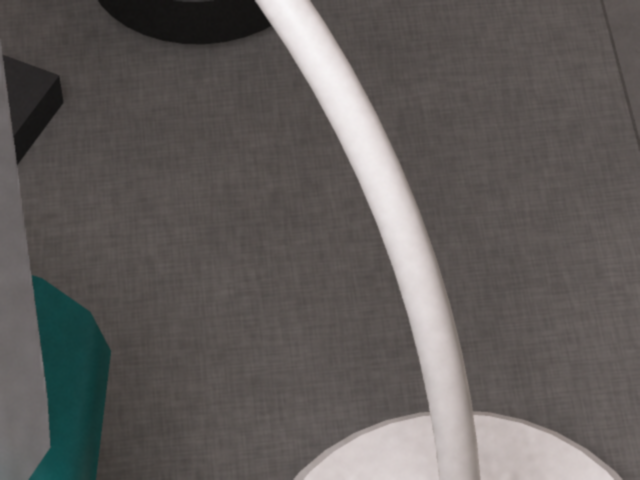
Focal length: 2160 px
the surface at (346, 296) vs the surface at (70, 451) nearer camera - the surface at (70, 451)
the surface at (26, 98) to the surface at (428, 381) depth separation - 233 millimetres
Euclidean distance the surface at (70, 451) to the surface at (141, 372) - 204 millimetres
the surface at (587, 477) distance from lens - 803 millimetres
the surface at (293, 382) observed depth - 853 millimetres
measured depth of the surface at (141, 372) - 856 millimetres
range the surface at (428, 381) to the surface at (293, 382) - 169 millimetres
